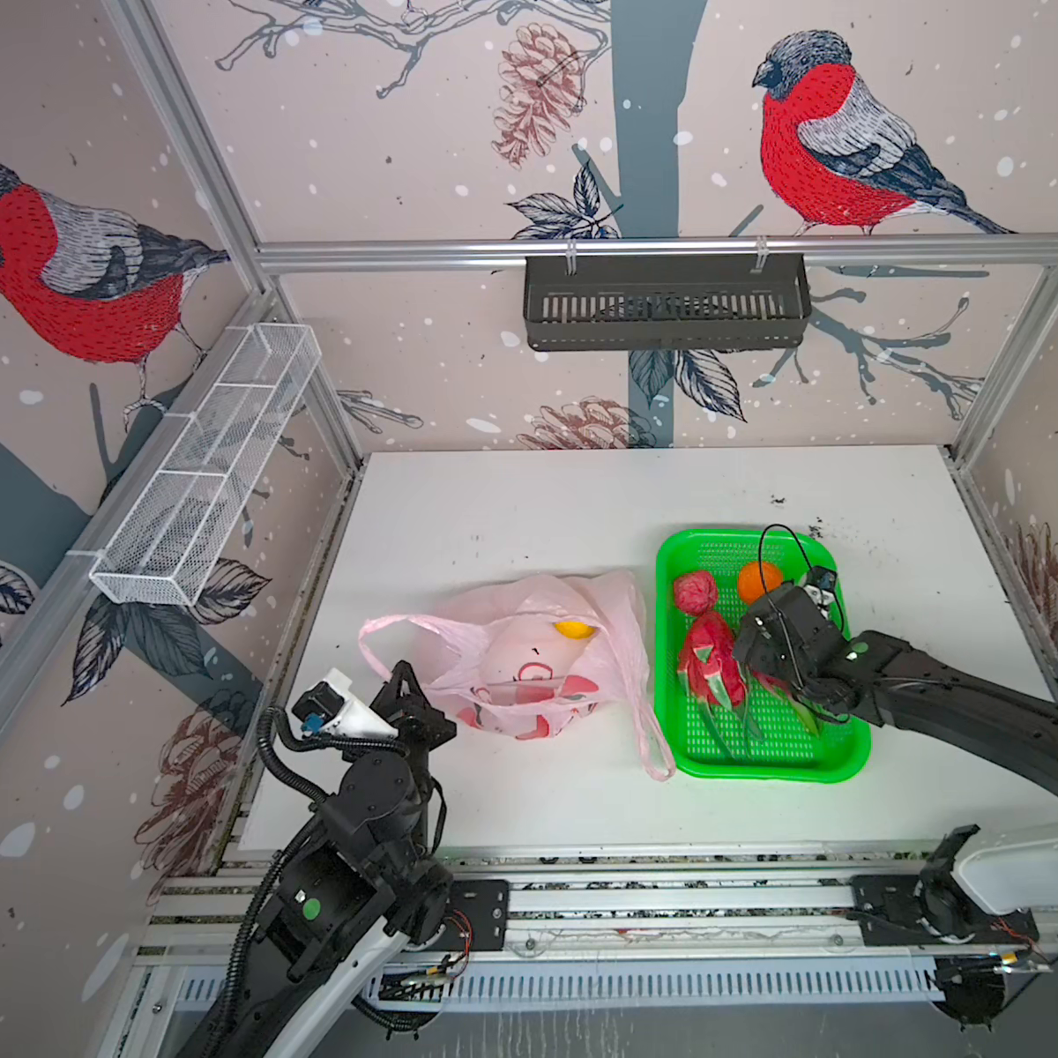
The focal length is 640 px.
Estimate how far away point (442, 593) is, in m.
1.070
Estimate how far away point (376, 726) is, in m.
0.622
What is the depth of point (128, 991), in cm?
70.7
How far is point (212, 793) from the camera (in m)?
0.864
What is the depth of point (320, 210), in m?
0.935
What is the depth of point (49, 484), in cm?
64.6
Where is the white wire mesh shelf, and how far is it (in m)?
(199, 471), 0.795 m
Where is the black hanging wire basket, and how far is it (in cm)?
(607, 302), 110.3 cm
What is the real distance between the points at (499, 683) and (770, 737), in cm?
39.5
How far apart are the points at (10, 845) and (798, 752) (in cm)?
84.9
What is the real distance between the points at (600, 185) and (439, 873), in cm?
89.9
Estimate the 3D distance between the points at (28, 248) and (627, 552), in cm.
81.3
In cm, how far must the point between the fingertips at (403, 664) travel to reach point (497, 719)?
12.9
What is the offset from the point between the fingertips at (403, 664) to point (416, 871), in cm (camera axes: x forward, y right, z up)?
-7.0, 3.8, -19.5
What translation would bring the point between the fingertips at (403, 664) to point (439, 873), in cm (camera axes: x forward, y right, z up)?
-6.3, 5.9, -20.1
